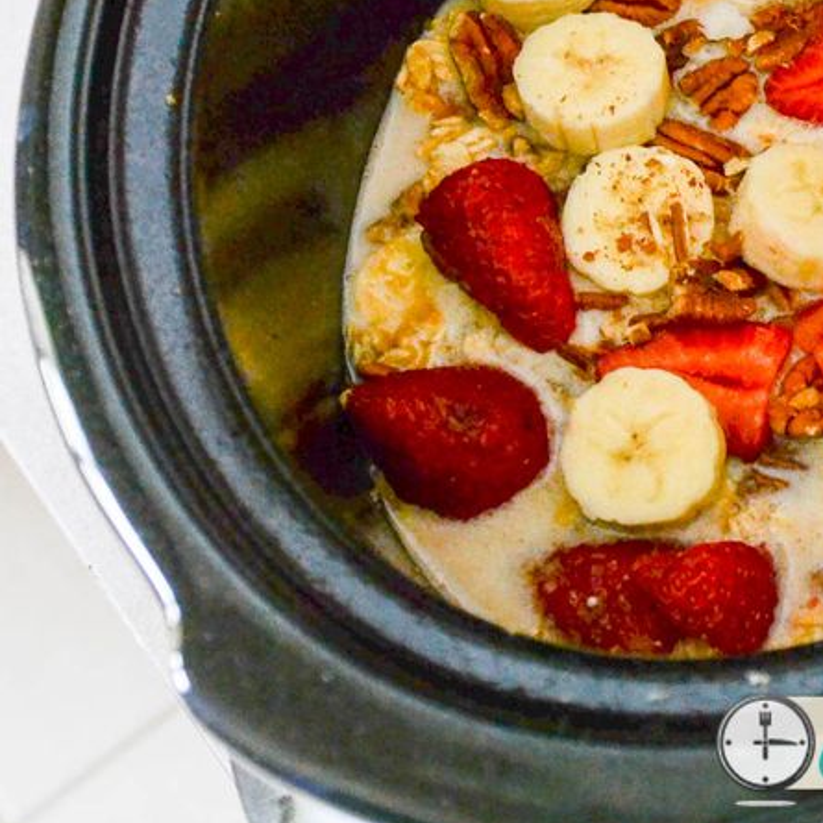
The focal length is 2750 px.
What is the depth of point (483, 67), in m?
0.532
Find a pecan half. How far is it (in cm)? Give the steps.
Position in the image: (487, 65)
Edges: (472, 13), (502, 126)
Span in pixels = √((502 − 472)² + (126 − 13)²) = 117 px
Physical span ≈ 2.3 cm
Depth = focal length × physical span / span in pixels = 2750 × 2.3 / 117 = 54.1 cm
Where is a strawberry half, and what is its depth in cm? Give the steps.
Position in the image: (659, 594)
Edges: (535, 590), (777, 598)
Span in pixels = √((777 − 535)² + (598 − 590)²) = 242 px
Physical span ≈ 4.1 cm
Depth = focal length × physical span / span in pixels = 2750 × 4.1 / 242 = 46.6 cm
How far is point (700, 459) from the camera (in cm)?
47.7
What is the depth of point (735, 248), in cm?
51.3
